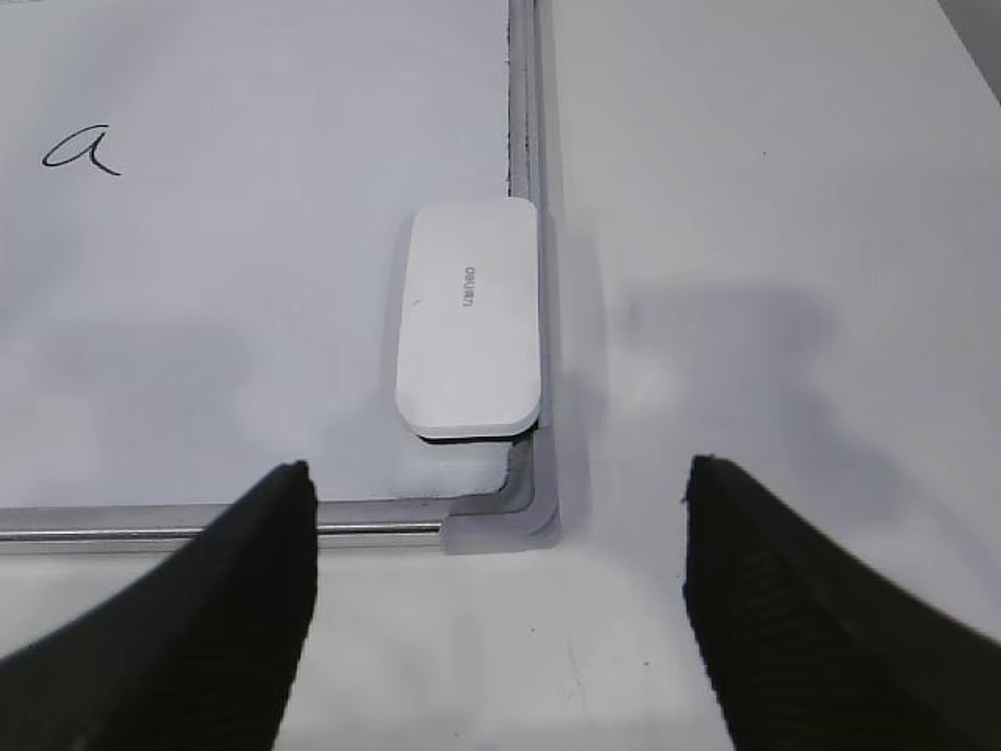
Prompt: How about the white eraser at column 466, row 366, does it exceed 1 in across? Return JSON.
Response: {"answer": true}

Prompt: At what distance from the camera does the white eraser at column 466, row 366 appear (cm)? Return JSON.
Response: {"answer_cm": 31.5}

